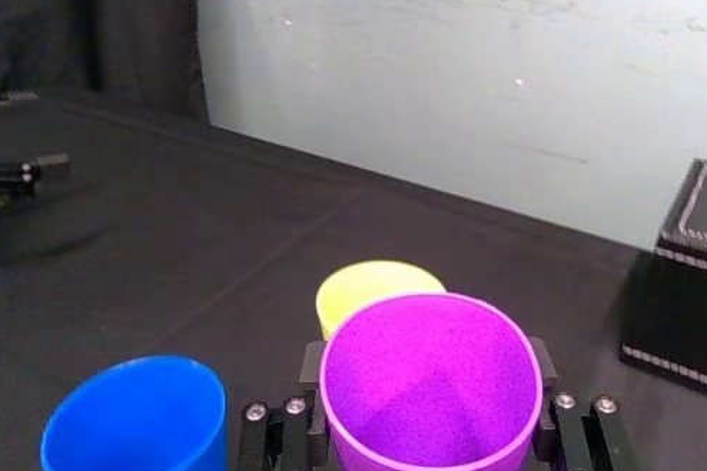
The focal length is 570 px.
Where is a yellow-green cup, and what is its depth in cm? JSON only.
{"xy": [365, 282], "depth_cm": 29.6}
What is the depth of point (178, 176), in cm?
56.9
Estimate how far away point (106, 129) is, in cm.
67.3
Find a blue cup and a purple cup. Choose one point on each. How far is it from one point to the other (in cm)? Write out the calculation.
Blue cup: pixel (133, 450), depth ≈ 24.5 cm
Purple cup: pixel (432, 382), depth ≈ 18.9 cm
Offset across the image ≈ 13.5 cm
Depth offset = 24.5 - 18.9 = 5.6 cm
Total distance = sqrt(offset across the image^2 + depth offset^2) = sqrt(13.5^2 + 5.6^2) = 14.6 cm
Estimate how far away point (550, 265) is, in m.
0.442
